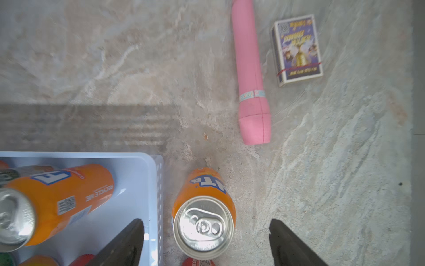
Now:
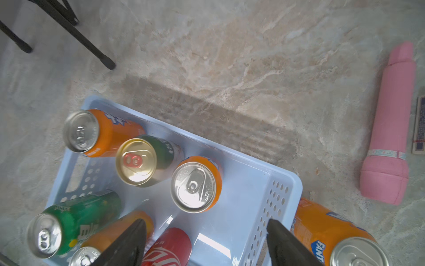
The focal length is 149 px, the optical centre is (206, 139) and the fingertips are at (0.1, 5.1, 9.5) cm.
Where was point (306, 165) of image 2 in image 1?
[194, 134]
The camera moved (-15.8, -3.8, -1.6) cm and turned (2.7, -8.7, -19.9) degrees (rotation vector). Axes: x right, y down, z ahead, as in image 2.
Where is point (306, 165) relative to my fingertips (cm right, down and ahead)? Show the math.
In image 1: (194, 134)
Lens distortion: small
Corrected for the turn = (194, 134) rotated by (-2.7, 8.7, 19.9) degrees = (217, 141)
Shift in x = 217 - 306 = -89 px
Pixels from centre = 217 - 206 = 11 px
Depth = (focal length * move right - pixels from centre * move ahead) / shift = (149 * (-15.8) - 11 * (-1.6)) / (-89) = (-2354.2 - (-17.6)) / (-89) = -2336.6 / (-89) = 26.3 cm
Right of the camera: about 17.7 cm
Down from the camera: about 4.1 cm
From the fingertips = (right, down, depth) - fingertips = (17.7, 4.1, 26.3) - (0.1, 5.1, 9.5) = (17.6, -1.0, 16.8) cm
Between the fingers? no
